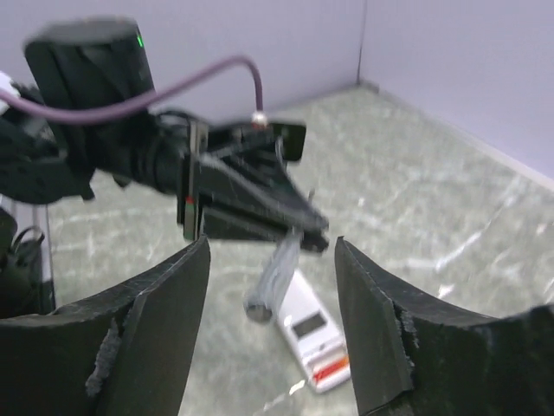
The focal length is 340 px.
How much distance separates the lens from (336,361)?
33.8 cm

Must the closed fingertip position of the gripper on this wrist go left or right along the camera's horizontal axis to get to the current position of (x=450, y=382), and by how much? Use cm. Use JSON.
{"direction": "right", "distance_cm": 3.1}

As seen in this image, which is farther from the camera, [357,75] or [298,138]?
[357,75]

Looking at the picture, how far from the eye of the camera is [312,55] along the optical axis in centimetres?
76.7

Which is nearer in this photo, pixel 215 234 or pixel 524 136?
pixel 215 234

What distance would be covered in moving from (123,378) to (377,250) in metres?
0.423

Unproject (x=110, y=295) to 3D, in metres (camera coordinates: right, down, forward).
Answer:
(-0.044, 0.023, 0.086)

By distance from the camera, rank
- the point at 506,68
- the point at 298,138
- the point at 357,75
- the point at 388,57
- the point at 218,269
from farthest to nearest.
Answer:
the point at 357,75 > the point at 388,57 > the point at 506,68 > the point at 218,269 > the point at 298,138

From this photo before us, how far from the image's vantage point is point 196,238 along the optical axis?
22.1 cm

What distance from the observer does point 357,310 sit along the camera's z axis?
102 millimetres

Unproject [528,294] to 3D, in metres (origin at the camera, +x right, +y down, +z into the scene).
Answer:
(0.295, 0.106, 0.405)

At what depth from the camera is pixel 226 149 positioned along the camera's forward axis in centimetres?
23.2

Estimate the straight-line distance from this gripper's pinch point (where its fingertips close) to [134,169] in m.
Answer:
0.157

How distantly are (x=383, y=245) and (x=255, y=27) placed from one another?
1.604ft

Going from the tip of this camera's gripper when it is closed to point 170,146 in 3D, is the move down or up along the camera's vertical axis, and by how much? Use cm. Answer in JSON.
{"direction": "up", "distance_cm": 6.1}

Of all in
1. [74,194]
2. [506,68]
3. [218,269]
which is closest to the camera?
[74,194]

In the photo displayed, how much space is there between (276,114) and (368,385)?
69.9 cm

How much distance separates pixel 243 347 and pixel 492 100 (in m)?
0.586

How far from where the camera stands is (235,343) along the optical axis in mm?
371

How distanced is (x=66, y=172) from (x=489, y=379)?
286mm

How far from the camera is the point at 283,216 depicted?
191mm

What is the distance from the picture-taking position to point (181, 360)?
108 millimetres

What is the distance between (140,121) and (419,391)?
254 mm

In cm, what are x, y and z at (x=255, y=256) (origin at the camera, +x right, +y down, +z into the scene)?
(-3.7, 6.7, 45.8)

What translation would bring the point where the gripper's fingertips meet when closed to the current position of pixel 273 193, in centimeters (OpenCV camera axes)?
(-0.1, -2.6, 5.7)

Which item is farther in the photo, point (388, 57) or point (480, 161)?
point (388, 57)

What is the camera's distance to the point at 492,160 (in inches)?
23.59
